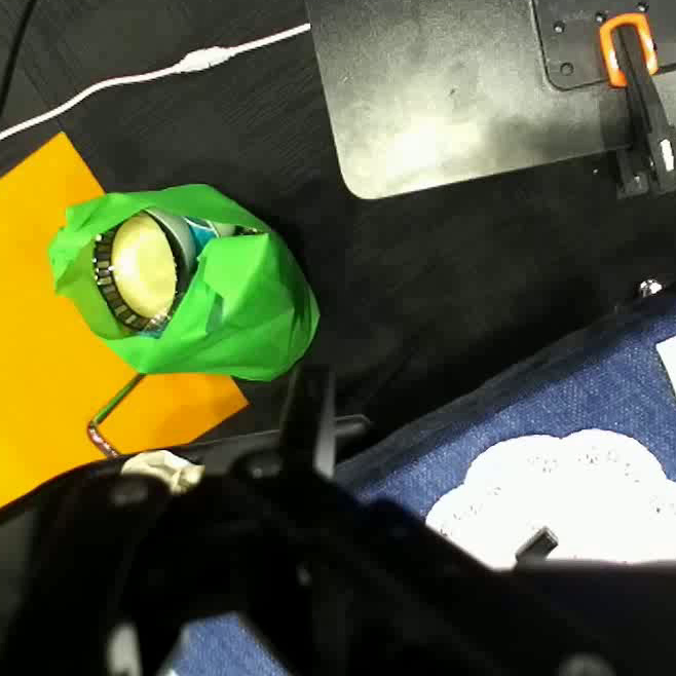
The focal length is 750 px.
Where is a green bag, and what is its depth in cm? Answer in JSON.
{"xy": [243, 296], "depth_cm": 107.0}
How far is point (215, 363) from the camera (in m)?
1.198
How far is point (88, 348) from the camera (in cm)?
140.8
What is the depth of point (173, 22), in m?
1.298
